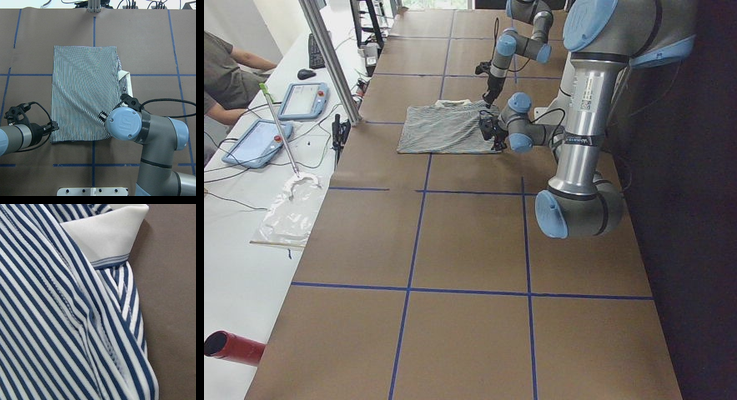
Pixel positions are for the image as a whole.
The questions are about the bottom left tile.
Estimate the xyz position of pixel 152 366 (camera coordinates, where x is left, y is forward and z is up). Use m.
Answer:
(-0.037, 0.204, -0.045)

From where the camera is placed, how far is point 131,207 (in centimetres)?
20.1

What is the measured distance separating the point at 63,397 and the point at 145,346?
0.066m

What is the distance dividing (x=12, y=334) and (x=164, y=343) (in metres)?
0.109

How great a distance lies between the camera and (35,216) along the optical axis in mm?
221

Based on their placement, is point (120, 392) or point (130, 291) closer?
point (120, 392)

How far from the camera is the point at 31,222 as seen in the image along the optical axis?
0.220 m

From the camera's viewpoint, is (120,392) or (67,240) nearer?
(120,392)

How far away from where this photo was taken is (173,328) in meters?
0.204

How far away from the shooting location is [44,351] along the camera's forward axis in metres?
0.207

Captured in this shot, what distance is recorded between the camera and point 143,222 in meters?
0.214

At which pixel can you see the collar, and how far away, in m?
[109, 232], 0.214 m

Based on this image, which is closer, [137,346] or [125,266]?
[137,346]

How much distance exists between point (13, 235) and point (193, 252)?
5.34 inches

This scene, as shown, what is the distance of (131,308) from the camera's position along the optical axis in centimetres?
20.7

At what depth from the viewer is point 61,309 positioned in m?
0.208

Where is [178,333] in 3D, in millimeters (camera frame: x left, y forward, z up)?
(-56, 204, -22)

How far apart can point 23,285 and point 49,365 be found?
0.198 feet
